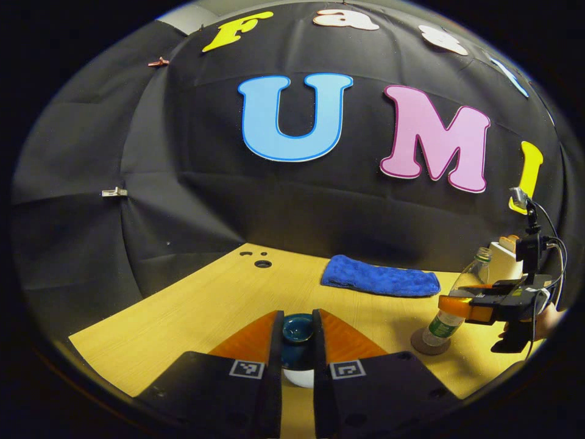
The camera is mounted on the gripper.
1. What's nearer the camera in this picture, the spot at <156, 209> or the spot at <220, 106>?
A. the spot at <220, 106>
B. the spot at <156, 209>
A. the spot at <220, 106>
2. Depth estimate for the spot at <159, 147>, please.
A. 0.571 metres
B. 1.085 metres
C. 2.062 metres
A. 0.571 metres
3. Is the distance from the camera to the spot at <353, 140> smaller than the distance from the camera to the spot at <320, 275>?
A. Yes
B. No
A. Yes
4. Depth reading at the spot at <446, 261>?
A. 0.480 metres
B. 0.314 metres
A. 0.480 metres
5. From this vantage point, how far off is the spot at <321, 97>?
A. 0.203 metres
B. 0.430 metres
C. 0.907 metres
B. 0.430 metres
